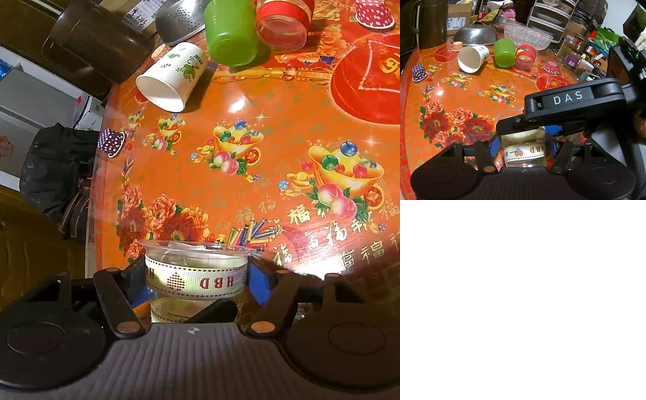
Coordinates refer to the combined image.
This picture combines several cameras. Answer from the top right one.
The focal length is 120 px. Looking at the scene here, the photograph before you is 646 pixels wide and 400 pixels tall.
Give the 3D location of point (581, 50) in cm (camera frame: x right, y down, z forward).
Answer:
(36.2, -36.4, 57.7)

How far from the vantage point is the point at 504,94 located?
255 millimetres

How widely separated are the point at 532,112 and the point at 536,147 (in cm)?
6.1

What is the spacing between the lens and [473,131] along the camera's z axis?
0.584 feet

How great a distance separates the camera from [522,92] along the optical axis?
277 mm

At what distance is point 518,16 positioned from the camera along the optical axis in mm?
1056

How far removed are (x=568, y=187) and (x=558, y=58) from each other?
574 millimetres

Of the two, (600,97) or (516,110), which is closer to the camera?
(600,97)

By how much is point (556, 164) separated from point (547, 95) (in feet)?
0.154

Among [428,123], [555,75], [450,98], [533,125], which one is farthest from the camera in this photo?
[555,75]

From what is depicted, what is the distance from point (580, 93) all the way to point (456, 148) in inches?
4.15

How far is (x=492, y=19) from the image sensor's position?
0.511 metres

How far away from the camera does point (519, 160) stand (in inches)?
4.53

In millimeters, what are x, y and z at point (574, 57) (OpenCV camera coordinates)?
(231, -232, 443)

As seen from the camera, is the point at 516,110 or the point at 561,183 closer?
the point at 561,183

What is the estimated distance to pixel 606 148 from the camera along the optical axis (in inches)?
3.50

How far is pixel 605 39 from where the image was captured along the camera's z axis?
0.665 metres
